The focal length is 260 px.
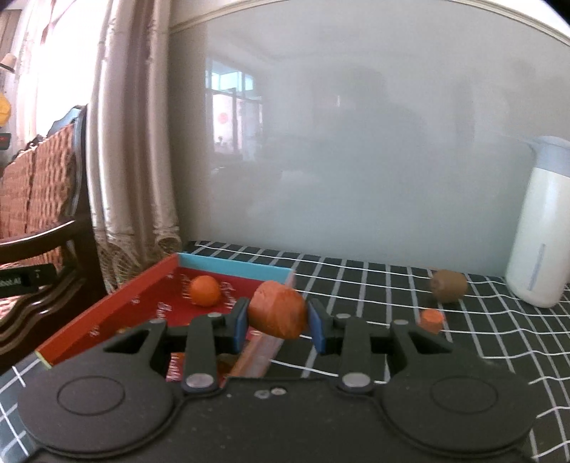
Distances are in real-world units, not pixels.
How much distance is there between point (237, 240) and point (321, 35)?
0.461 meters

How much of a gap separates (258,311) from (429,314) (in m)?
0.240

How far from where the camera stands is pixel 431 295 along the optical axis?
341 millimetres

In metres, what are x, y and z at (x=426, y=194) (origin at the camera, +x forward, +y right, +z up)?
(0.408, 0.254, 0.085)

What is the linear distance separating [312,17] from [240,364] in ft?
1.836

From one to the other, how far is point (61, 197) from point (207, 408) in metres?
0.789

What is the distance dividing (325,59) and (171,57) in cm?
38.2

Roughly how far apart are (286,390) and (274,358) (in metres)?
0.207

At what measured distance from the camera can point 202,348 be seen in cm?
7.1

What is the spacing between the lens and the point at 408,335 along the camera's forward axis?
7.7 cm

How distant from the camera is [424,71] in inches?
13.33

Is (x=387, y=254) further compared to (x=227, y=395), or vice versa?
(x=387, y=254)

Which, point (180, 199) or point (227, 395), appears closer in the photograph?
point (227, 395)

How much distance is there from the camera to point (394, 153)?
0.408 m

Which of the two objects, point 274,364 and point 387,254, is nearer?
point 274,364

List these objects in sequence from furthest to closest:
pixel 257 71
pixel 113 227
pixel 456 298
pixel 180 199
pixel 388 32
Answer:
pixel 180 199
pixel 113 227
pixel 257 71
pixel 388 32
pixel 456 298

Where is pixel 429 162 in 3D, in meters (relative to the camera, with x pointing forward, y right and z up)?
(0.390, 0.255, 0.138)

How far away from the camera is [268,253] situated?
0.491 meters

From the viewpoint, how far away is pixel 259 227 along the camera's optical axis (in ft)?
1.793

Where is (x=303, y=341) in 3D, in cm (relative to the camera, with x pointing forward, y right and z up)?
(27.1, 2.5, -10.5)

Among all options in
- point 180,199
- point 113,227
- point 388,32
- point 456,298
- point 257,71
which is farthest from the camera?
point 180,199

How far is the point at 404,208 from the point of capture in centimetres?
43.0

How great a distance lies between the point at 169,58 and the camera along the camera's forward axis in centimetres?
49.8
